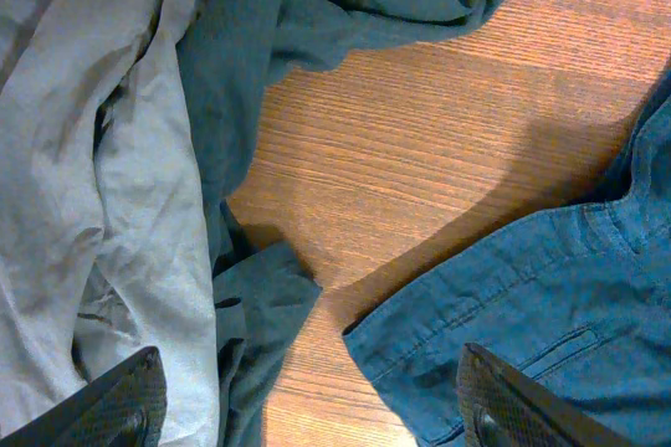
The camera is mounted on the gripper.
Gripper-to-dark garment at (x=251, y=37) alignment offset, please.
A: left by 0.03 m, down by 0.07 m
B: right by 0.03 m, up by 0.07 m
C: right by 0.03 m, down by 0.07 m
D: left by 0.03 m, up by 0.07 m
D: left by 0.03 m, up by 0.07 m
Determine how far the end effector tips are from the cloth at (x=577, y=292).
A: 0.52 m
B: 2.21 m
C: 1.08 m
D: 0.25 m
D: 0.25 m
The dark garment at (x=251, y=37): still ahead of the fingertips after they advance 0.2 m in the direction they face?
A: No
B: Yes
A: No
